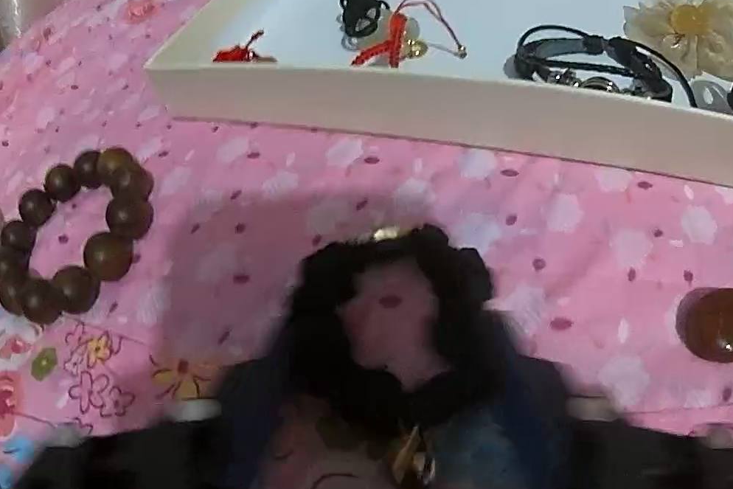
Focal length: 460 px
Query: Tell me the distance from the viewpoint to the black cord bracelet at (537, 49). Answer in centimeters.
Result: 19.7 cm
